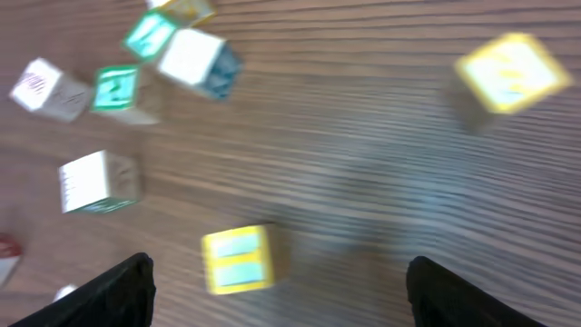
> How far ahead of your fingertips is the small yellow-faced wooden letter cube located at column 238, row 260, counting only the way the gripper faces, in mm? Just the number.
39
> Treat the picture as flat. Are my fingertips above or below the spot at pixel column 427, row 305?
Above
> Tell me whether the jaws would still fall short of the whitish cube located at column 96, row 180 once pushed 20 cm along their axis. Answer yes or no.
No
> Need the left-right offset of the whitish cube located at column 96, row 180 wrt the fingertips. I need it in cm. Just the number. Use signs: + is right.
-11.7
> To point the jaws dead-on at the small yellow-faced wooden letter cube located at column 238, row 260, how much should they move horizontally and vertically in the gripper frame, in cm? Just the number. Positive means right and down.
[-2.4, 3.3]
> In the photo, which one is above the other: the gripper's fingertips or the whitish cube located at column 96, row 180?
The whitish cube located at column 96, row 180
